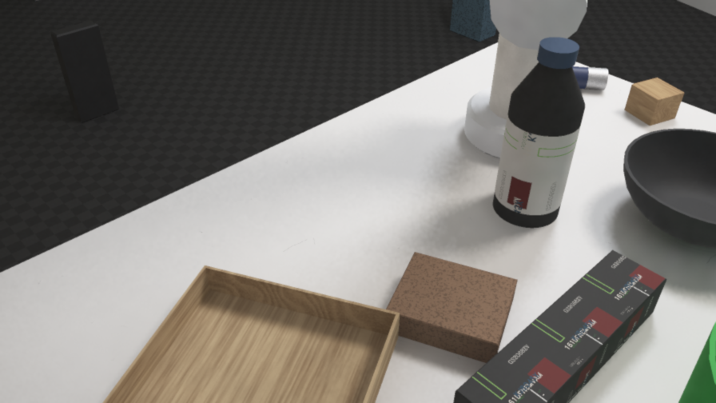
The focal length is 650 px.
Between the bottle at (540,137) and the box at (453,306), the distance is 15.8 cm.
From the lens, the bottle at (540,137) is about 52.6 cm away.
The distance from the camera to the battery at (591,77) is 77.2 cm.
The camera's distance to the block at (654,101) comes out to 70.8 cm.
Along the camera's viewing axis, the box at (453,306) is 47.6 cm out.
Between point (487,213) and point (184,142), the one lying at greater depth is point (184,142).
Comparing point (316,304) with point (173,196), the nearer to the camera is point (316,304).
